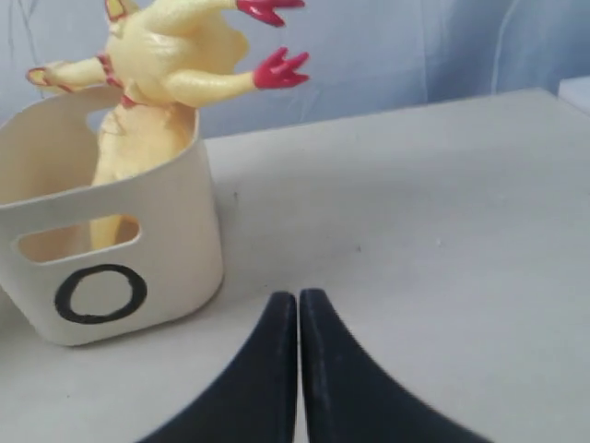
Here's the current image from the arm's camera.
Input: When you look at this picture and think about how far things are from the camera, which would you say is nearer, the spot at pixel (223, 156) or the spot at pixel (287, 366)?
a: the spot at pixel (287, 366)
b: the spot at pixel (223, 156)
Output: a
Input: Report the depth value at the spot at pixel (156, 340).
a: 22.5 centimeters
b: 37.3 centimeters
Output: b
Input: What's the straight distance from the spot at pixel (459, 381) over to the spot at pixel (223, 156)?
a: 25.5 centimeters
b: 14.9 centimeters
c: 43.5 centimeters
d: 8.8 centimeters
Output: c
Input: Report the depth value at the spot at pixel (459, 381).
a: 30.7 centimeters
b: 20.7 centimeters
Output: a
